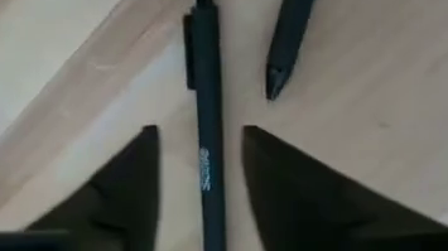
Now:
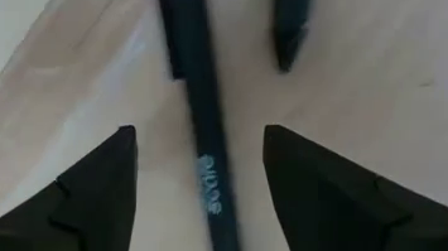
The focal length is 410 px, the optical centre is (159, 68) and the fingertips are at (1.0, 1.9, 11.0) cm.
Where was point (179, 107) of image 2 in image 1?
[191, 109]
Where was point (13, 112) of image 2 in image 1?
[73, 91]
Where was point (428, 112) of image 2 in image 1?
[382, 146]
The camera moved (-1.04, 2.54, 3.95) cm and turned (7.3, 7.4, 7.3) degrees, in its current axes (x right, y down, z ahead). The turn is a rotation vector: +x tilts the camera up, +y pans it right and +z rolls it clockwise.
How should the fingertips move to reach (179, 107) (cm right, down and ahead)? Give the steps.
Match in image 1: (191, 109)
Lens distortion: small
Without the rotation = (191, 109) rotated by (-7.3, -7.4, -7.3) degrees = (147, 161)
Disparity in y = 161 - 107 = 54 px
Pixels from centre = 161 - 68 = 93 px
Depth = (focal length * move down - pixels from centre * move ahead) / disparity = (410 * 2.54 - 93 * 3.95) / 54 = (1041.4 - 367.35) / 54 = 674.05 / 54 = 12.5 cm
Right of the camera = (x - centre x) * depth / focal length = (179 - 159) * 12.5 / 410 = 0.6 cm
Down from the camera = (y - centre y) * depth / focal length = (107 - 68) * 12.5 / 410 = 1.2 cm
From the fingertips = (right, down, depth) - fingertips = (0.6, 1.2, 12.5) - (1.0, 1.9, 11.0) = (-0.4, -0.7, 1.5) cm
Would closing now pinch that exact spot? no
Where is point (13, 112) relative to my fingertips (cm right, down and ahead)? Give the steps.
Match in image 1: (73, 91)
Lens distortion: small
Without the rotation = (73, 91) rotated by (-7.3, -7.4, -7.3) degrees = (21, 161)
Disparity in y = 161 - 112 = 49 px
Pixels from centre = 161 - 68 = 93 px
Depth = (focal length * move down - pixels from centre * move ahead) / disparity = (410 * 2.54 - 93 * 3.95) / 49 = (1041.4 - 367.35) / 49 = 674.05 / 49 = 13.8 cm
Right of the camera = (x - centre x) * depth / focal length = (13 - 159) * 13.8 / 410 = -4.9 cm
Down from the camera = (y - centre y) * depth / focal length = (112 - 68) * 13.8 / 410 = 1.5 cm
From the fingertips = (right, down, depth) - fingertips = (-4.9, 1.5, 13.8) - (1.0, 1.9, 11.0) = (-5.9, -0.4, 2.8) cm
Would closing now pinch that exact spot? no
